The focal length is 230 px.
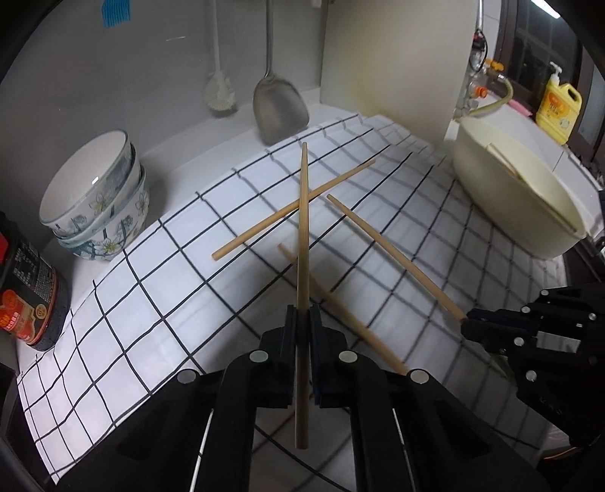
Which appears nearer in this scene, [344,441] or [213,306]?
[344,441]

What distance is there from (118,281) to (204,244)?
0.090m

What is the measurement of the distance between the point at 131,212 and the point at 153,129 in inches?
5.79

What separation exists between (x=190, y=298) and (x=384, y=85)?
0.459m

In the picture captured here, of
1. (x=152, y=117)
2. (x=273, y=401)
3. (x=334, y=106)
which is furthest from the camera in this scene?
(x=334, y=106)

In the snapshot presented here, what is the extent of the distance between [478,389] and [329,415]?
12.7 cm

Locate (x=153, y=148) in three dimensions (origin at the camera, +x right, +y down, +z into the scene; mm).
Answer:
(-199, -140, 240)

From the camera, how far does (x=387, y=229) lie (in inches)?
8.61

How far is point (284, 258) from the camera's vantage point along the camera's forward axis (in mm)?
194

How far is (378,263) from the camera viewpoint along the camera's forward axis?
0.638 feet

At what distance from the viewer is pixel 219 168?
27.6 centimetres

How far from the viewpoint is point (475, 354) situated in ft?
0.467

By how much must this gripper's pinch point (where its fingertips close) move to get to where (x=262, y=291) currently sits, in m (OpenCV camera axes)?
(-0.031, -0.005, 0.045)

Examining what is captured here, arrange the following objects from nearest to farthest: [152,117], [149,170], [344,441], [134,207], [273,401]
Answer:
[273,401]
[344,441]
[134,207]
[152,117]
[149,170]

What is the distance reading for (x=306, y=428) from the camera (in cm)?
9.3

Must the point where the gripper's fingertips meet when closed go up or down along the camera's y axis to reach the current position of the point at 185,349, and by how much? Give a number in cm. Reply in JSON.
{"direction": "down", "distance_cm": 3.5}

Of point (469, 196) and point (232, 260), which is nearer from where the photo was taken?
point (232, 260)

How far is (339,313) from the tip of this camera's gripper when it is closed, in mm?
47

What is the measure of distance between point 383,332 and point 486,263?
158mm

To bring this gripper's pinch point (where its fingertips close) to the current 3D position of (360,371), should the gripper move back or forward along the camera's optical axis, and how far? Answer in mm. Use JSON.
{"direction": "back", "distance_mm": 59}

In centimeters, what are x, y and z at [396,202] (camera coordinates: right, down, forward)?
(10.6, -5.7, 24.3)

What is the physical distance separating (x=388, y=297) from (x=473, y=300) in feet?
0.306

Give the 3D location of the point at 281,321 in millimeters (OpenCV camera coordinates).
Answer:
(-15, 49, 162)

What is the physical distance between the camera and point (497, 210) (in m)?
0.212

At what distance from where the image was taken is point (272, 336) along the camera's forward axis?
9.7 centimetres

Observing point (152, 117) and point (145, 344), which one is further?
point (152, 117)

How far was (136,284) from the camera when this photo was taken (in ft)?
0.522
